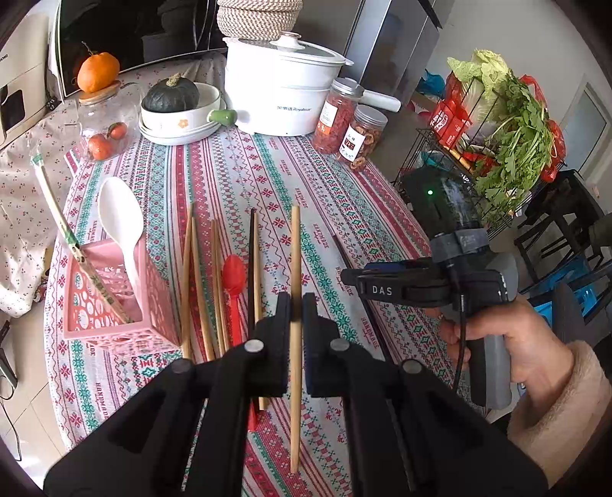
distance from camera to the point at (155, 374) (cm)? Looks like 17.1cm.
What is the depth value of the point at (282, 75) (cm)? 30.6cm from the camera.
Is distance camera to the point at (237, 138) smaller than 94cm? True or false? True.
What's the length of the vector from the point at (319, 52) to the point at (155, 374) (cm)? 55.1cm
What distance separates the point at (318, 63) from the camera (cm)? Depth: 29.5cm.
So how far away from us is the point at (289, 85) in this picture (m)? Roughly 0.324m from the viewpoint.
